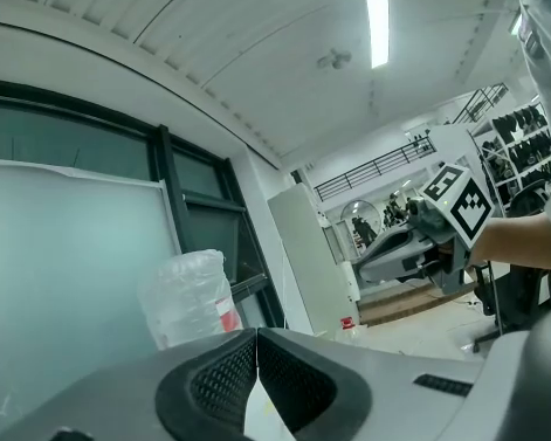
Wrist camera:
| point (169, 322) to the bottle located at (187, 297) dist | 8.3 centimeters |
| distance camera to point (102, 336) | 44.3 centimeters |
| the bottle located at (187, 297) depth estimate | 38.7 centimeters |
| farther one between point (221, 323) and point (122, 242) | point (122, 242) |
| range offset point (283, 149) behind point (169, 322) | 268.1 centimeters |
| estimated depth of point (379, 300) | 221.9 centimeters |
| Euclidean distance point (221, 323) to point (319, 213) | 165.2 centimeters |
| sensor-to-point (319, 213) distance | 189.9 centimeters |
